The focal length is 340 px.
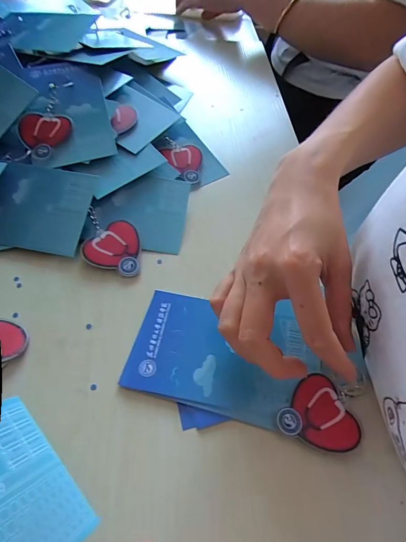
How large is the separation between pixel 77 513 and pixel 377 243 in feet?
0.71

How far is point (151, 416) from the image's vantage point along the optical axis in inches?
9.15

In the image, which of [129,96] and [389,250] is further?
[129,96]

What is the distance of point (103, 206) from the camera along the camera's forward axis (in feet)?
1.06

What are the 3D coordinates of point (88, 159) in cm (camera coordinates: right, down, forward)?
(-11.0, -10.7, 33.3)

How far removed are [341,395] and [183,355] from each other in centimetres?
11.4

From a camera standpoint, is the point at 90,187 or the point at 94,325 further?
the point at 90,187

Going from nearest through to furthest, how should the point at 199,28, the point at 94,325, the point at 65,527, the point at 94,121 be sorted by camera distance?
the point at 65,527, the point at 94,325, the point at 94,121, the point at 199,28

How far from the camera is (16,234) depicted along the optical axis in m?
0.30

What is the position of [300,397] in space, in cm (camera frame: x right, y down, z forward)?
(6.7, 8.7, 23.7)

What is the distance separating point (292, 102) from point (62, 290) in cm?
66.6

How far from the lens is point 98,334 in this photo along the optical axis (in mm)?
264

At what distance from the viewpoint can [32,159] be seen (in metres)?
0.33

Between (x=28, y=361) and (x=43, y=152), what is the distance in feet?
0.66

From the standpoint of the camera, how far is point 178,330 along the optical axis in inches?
10.39

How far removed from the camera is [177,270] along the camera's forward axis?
0.30 metres

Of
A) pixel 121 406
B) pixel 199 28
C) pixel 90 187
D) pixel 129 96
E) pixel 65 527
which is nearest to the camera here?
pixel 65 527

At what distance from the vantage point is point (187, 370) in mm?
246

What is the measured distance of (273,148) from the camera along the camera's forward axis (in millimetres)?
834

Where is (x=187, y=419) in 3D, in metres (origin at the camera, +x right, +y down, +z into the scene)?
(-0.010, 0.100, 0.232)

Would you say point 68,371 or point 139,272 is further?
point 139,272

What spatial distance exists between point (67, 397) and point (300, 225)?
0.632 ft

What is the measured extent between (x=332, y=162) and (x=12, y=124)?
12.35 inches
